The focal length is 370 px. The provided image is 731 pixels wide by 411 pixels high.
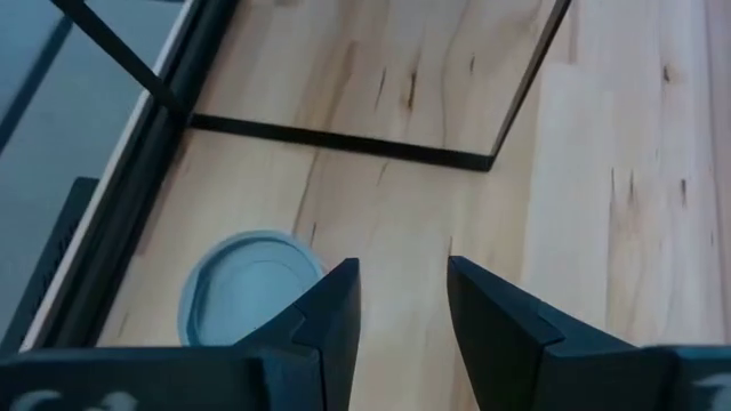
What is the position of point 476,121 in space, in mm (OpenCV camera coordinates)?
(67, -55, 229)

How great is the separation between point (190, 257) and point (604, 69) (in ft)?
0.927

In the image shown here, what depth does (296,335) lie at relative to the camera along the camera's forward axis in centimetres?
6.2

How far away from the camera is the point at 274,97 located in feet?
0.824

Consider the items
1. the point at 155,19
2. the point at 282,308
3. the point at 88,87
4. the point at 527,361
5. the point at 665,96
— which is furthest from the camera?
the point at 88,87

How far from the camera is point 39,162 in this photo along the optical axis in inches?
43.14

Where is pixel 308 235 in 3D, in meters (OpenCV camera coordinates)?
(-0.035, 0.016, 0.219)

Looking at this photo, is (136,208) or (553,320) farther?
(136,208)

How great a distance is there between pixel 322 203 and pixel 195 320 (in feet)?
0.310

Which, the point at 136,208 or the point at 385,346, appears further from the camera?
the point at 136,208

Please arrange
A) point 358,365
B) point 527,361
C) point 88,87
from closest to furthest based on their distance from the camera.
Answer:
point 527,361
point 358,365
point 88,87

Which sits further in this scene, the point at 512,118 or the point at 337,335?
the point at 512,118

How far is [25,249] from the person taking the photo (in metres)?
1.015

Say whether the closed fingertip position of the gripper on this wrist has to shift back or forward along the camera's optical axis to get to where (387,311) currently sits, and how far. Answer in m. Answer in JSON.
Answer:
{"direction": "forward", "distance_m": 0.091}

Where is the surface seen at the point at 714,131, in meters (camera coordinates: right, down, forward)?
(0.199, -0.045, 0.211)

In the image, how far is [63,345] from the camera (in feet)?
0.655

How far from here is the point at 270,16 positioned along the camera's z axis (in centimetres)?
27.4

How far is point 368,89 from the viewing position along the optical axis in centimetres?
24.5

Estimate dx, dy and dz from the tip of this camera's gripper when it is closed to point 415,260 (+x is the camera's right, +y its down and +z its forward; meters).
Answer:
(0.016, 0.010, 0.098)

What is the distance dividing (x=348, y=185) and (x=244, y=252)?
0.081 metres

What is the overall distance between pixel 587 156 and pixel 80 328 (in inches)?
12.03

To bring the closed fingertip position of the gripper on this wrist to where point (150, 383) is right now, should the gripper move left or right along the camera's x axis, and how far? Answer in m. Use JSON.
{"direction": "left", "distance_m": 0.032}

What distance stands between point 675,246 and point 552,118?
9.6cm

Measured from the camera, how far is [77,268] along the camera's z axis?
21.0cm

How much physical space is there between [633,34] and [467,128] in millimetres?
127

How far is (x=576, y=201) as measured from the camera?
0.208 meters

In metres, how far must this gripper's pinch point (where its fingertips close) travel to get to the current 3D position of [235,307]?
0.091
